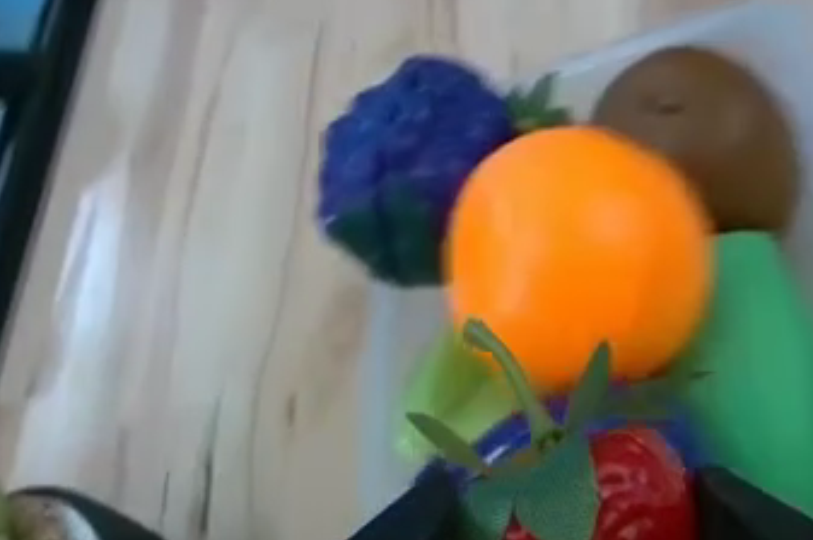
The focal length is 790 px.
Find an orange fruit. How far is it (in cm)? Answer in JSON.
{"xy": [580, 230], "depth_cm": 14.1}
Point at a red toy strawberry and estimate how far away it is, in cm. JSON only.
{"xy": [580, 507], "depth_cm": 8.9}
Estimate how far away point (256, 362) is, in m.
0.29
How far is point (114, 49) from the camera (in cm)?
43.8
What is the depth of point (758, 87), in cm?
17.8
